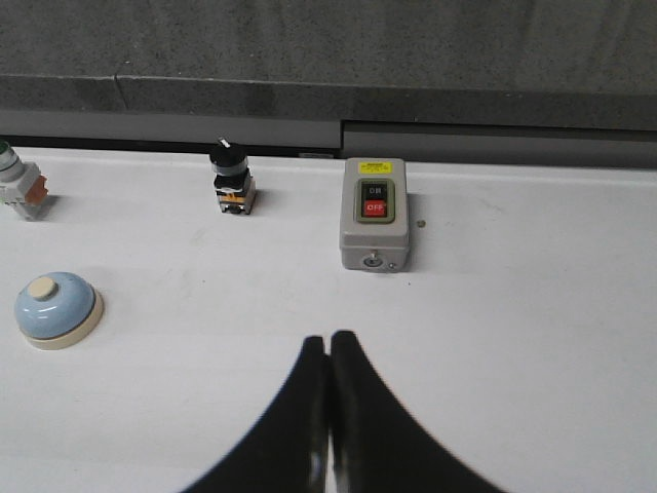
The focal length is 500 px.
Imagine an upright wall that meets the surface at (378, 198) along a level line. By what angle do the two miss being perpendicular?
2 degrees

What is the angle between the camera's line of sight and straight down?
41 degrees

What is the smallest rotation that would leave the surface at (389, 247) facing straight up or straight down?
89 degrees

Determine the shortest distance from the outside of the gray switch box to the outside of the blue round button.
20.3 centimetres

